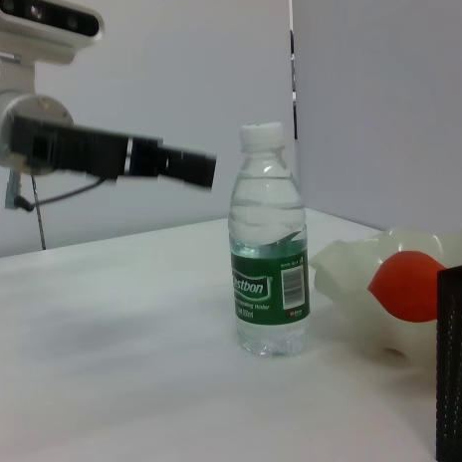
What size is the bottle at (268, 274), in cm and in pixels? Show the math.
True size ≈ 17.8 cm
Endpoints: (263, 125), (272, 355)
Size in pixels = √((272 − 263)² + (355 − 125)²) = 230 px
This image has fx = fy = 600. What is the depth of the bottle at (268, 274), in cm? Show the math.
Depth = focal length × true size / size in pixels = 600 × 17.8 / 230 = 46.4 cm
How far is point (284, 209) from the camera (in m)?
0.45
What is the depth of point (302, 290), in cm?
46.2
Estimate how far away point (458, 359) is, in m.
0.30
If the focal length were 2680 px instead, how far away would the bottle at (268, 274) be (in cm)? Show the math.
Depth = focal length × true size / size in pixels = 2680 × 17.8 / 230 = 207.4 cm
